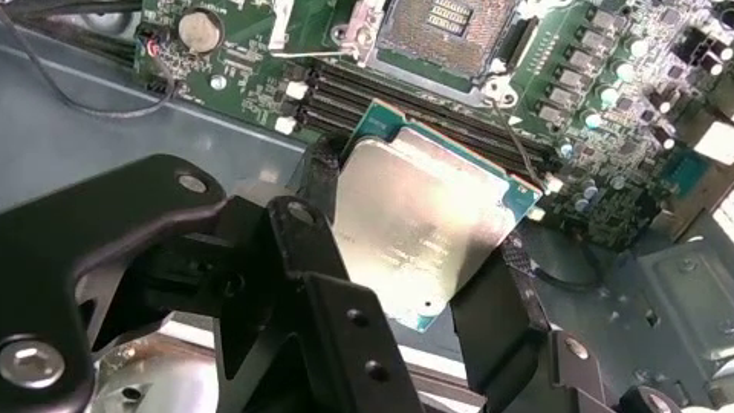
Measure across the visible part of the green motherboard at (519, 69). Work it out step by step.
True span ≈ 30.6 cm
Endpoints: (138, 69), (733, 69)
Span in pixels = 733 - 138 = 595 px
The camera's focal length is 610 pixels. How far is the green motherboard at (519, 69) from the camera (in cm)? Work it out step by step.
Distance from the camera = focal length * true span / span in pixels = 610 * 30.6 / 595 = 31.4 cm
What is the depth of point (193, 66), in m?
0.315
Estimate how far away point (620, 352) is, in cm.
29.2
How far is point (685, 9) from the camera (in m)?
0.291
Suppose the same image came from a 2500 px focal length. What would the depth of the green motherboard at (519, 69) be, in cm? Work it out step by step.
Distance from the camera = focal length * true span / span in pixels = 2500 * 30.6 / 595 = 128.6 cm
